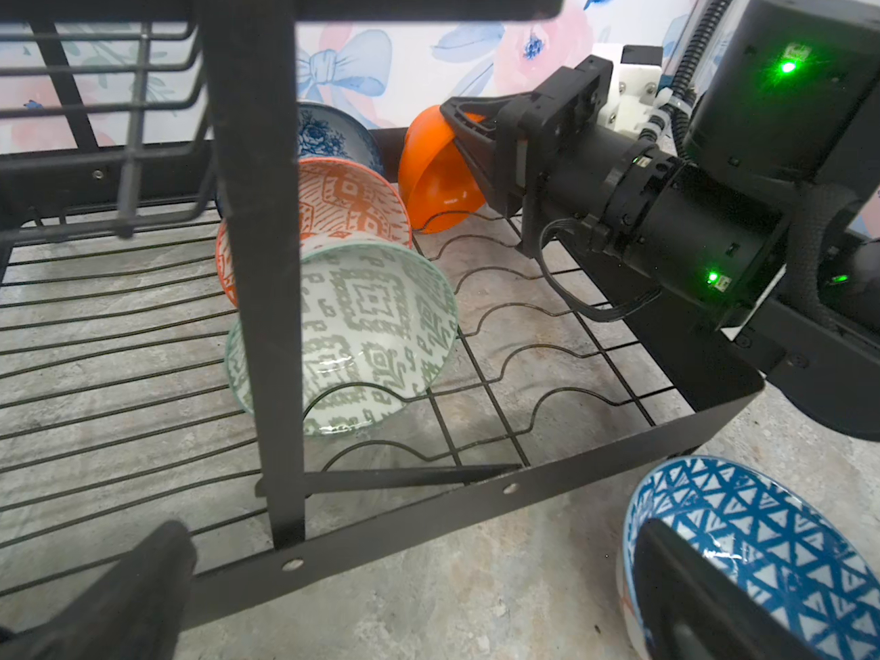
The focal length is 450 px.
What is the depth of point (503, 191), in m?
0.275
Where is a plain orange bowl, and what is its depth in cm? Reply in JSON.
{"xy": [434, 180], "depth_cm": 37.3}
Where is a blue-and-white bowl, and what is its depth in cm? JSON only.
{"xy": [755, 530], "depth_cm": 23.1}
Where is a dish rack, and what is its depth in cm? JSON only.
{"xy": [47, 426], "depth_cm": 25.4}
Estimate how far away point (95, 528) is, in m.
0.224
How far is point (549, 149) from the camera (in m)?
0.243
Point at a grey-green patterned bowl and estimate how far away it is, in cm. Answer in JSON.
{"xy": [380, 313], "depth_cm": 27.8}
